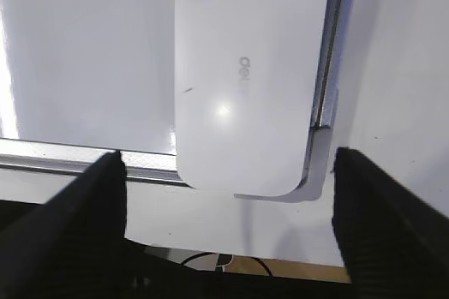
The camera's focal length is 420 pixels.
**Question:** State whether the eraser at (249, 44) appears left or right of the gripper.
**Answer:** Right.

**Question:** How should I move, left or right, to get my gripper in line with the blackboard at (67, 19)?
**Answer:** Left.

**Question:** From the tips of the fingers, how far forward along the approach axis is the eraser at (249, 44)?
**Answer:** 7.2 cm.

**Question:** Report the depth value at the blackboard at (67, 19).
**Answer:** 21.8 cm.

